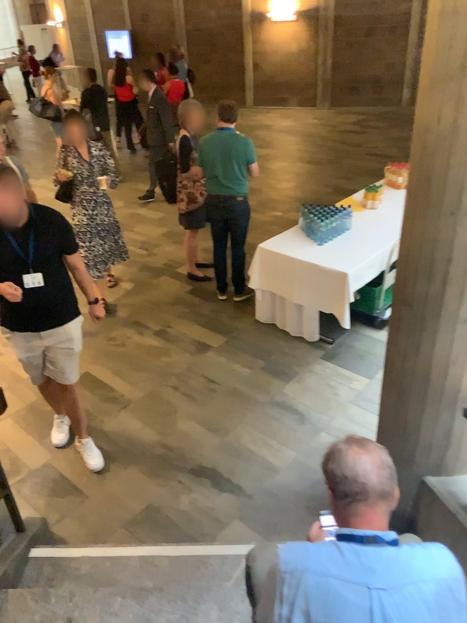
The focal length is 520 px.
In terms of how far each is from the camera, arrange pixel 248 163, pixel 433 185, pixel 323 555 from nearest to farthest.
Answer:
pixel 323 555, pixel 433 185, pixel 248 163

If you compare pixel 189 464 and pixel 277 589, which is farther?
pixel 189 464

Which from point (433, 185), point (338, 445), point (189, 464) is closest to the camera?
point (338, 445)

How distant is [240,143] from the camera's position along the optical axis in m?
4.27

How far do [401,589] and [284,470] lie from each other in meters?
1.97

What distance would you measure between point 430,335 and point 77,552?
200 cm

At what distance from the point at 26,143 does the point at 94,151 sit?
22.9 inches

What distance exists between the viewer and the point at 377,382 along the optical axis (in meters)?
3.80

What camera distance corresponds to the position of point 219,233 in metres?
4.71

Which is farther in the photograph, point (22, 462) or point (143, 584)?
point (22, 462)

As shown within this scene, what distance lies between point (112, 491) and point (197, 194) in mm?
2683

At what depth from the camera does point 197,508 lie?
2.93 m

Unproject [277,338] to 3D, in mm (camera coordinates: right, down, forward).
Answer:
(378, 283, 4355)

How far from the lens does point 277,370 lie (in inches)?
157

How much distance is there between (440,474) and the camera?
236 centimetres

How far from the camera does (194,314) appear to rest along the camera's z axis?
4762 millimetres

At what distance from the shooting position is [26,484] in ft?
10.2

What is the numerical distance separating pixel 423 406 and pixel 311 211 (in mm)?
2408

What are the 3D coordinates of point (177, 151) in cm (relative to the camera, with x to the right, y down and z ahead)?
(-51, -143, 479)

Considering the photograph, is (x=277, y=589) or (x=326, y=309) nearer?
(x=277, y=589)

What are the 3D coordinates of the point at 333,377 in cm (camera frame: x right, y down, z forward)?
(76, 54, 388)

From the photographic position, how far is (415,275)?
2.02 meters

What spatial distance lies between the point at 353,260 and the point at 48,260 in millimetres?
2240
